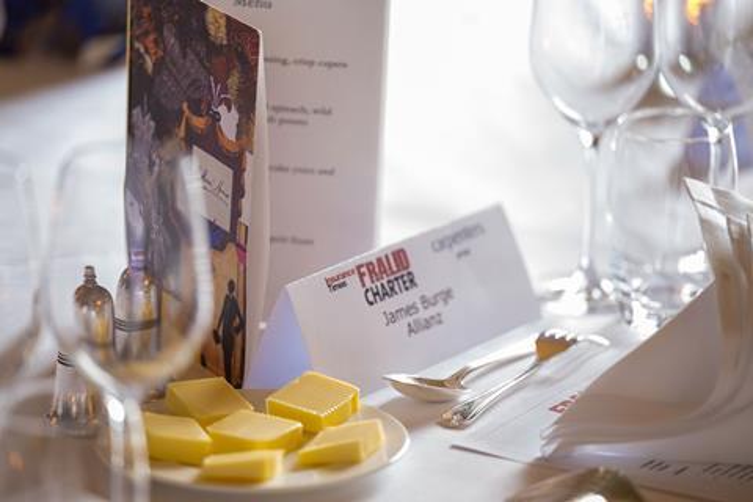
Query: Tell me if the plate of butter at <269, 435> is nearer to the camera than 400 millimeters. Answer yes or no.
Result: no
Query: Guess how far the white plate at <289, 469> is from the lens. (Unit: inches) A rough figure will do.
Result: ~37 inches
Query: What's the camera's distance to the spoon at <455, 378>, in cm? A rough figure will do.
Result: ~107 centimeters
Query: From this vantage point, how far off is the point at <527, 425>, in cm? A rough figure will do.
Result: ~103 centimeters
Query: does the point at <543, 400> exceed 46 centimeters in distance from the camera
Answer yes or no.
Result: yes
